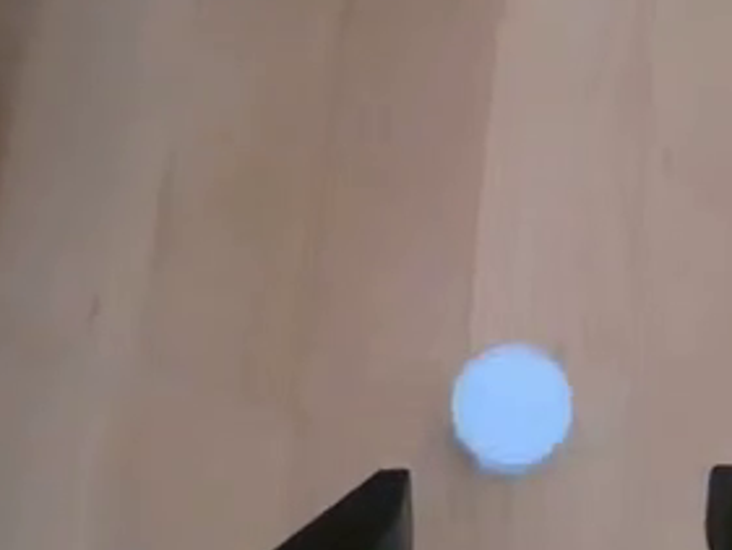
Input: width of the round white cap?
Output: 27 millimetres
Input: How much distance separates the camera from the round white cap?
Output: 186 millimetres
